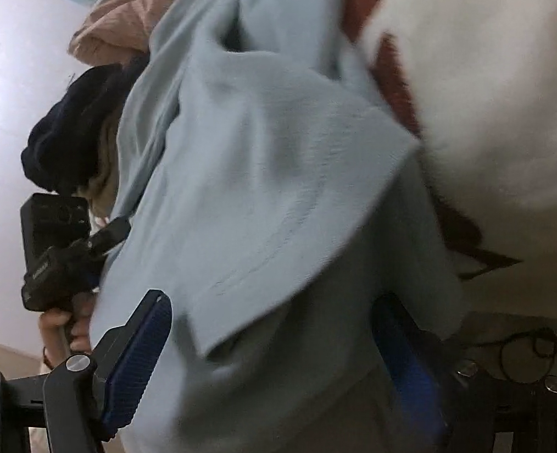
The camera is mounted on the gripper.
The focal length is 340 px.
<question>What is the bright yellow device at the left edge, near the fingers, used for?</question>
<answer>It's black, not yellow; its use isn't clear.</answer>
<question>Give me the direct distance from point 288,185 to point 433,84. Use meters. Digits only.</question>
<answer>0.042</answer>
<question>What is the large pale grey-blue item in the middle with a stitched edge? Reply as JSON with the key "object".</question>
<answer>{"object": "piece of cloth"}</answer>
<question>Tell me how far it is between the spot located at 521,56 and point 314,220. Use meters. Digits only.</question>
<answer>0.057</answer>
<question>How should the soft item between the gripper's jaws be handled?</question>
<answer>Grip it gently by a folded edge and lift slowly so it doesn't snag or slip.</answer>
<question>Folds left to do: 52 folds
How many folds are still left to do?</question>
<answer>52 folds</answer>
